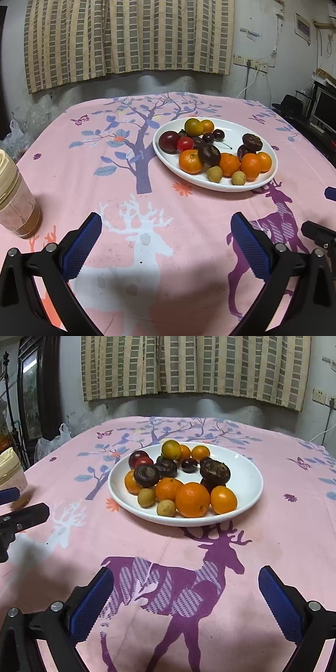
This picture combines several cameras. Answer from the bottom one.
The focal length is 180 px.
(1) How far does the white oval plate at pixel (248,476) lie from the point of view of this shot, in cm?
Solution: 30
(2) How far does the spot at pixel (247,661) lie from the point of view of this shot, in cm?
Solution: 10
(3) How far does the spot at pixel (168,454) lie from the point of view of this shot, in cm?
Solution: 32
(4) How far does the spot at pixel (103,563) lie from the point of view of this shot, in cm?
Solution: 20
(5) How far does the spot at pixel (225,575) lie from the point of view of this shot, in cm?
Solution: 18
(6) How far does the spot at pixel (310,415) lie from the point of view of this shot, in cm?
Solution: 72
